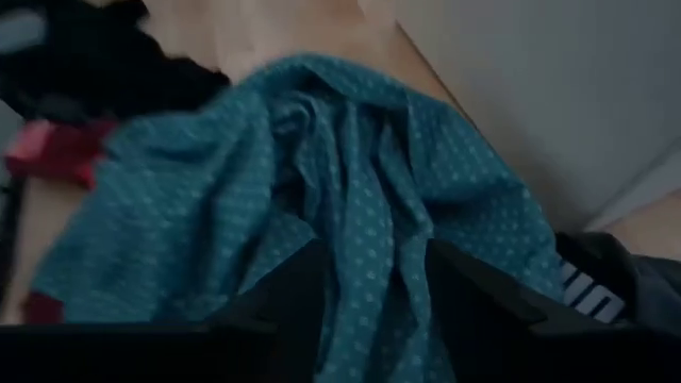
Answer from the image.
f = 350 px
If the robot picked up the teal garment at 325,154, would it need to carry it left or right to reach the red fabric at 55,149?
left
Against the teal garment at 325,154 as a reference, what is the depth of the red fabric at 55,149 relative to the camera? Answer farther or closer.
farther
